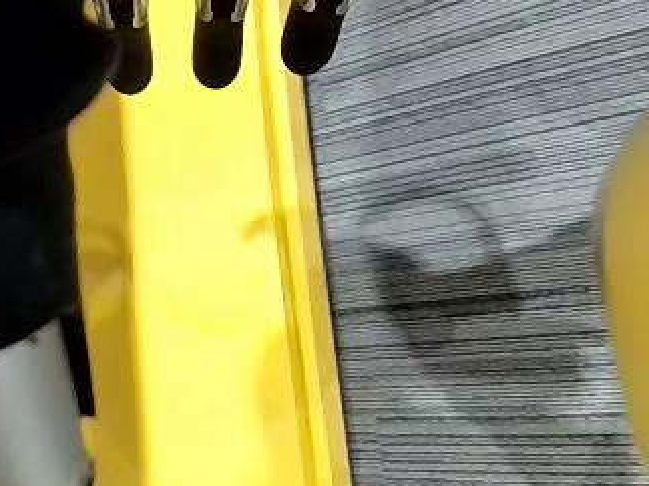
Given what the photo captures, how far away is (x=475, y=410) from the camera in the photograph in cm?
58.1

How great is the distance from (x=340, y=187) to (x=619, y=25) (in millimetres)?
263

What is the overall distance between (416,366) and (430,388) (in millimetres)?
21

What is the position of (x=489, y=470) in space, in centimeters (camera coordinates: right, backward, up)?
(13.1, -57.7, -18.9)

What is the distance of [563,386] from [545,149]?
195mm

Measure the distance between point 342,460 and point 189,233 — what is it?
0.631 ft

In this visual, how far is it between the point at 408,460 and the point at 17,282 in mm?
577

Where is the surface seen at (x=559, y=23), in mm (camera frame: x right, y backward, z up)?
(194, -554, 188)

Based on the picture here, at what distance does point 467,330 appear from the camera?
22.96 inches

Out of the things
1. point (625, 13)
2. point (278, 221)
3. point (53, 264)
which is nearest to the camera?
point (53, 264)

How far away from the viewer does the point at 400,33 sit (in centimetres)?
59.6

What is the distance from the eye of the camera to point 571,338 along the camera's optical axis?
56.1 centimetres

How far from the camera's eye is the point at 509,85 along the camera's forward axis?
0.568 metres

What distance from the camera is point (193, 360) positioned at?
435mm

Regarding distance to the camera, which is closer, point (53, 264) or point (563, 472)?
point (53, 264)

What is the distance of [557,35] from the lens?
0.555 meters

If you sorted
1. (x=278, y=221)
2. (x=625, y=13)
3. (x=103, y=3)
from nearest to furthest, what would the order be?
(x=103, y=3) < (x=278, y=221) < (x=625, y=13)

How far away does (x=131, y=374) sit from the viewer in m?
0.447

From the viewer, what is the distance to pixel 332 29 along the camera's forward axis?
0.145 metres

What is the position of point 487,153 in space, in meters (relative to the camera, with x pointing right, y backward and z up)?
(0.139, -0.576, 0.081)

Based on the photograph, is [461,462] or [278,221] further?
[461,462]

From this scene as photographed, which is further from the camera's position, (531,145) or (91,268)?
(531,145)

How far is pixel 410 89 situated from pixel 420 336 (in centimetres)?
23.0
